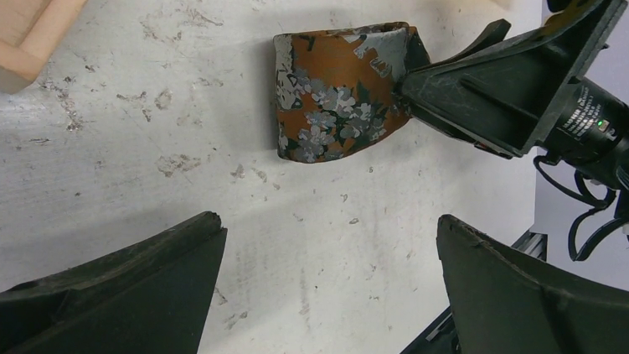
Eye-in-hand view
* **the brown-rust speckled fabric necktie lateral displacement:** 0.2 inches right.
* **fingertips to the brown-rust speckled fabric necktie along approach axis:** 2.9 inches.
